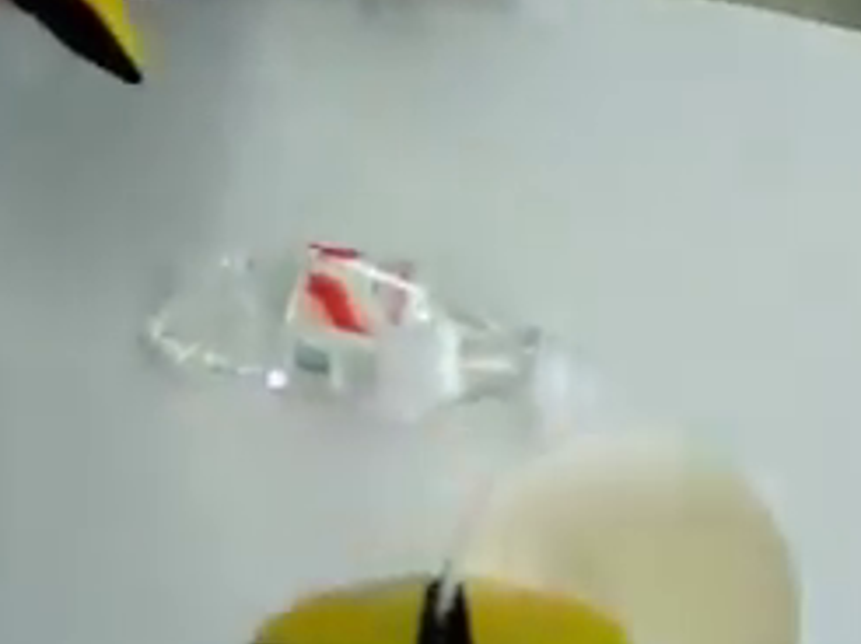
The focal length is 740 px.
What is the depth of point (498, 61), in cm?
48.6
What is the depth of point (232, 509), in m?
0.270
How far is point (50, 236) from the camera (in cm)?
33.7
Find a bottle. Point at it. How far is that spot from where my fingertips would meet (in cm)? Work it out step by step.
Where the fingertips would meet: at (498, 557), depth: about 12.8 cm
Bottle: at (320, 320), depth: about 27.2 cm
Ahead = object depth - fingertip depth = 27.2 - 12.8 = 14.4 cm
Right of the fingertips: about -5.5 cm
Down from the fingertips: about -3.2 cm
Total distance = sqrt(ahead^2 + right^2 + down^2) = sqrt(14.4^2 + (-5.5)^2 + (-3.2)^2) = 15.7 cm
